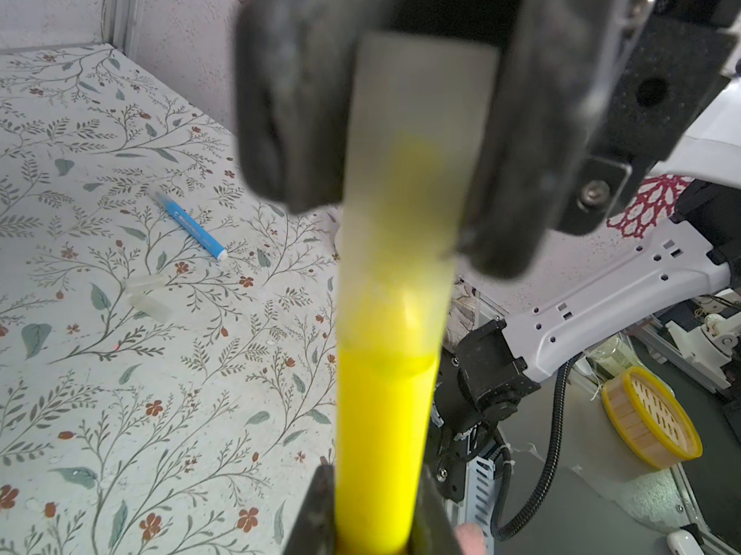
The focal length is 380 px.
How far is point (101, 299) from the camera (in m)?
0.37
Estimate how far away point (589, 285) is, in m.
0.39
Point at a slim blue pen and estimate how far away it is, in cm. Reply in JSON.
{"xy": [192, 227], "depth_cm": 47.8}
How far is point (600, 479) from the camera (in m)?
0.59
